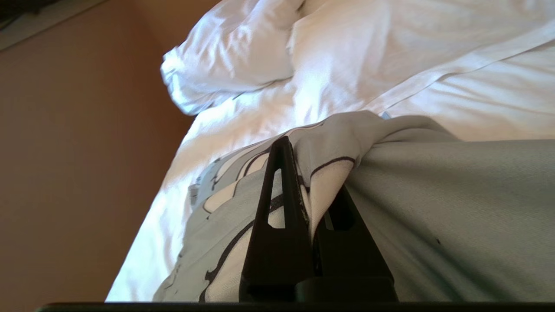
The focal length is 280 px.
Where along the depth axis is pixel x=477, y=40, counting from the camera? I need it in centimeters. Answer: 55.3 centimeters
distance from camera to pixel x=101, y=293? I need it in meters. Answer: 1.303 meters
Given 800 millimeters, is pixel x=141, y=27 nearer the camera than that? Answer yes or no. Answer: No
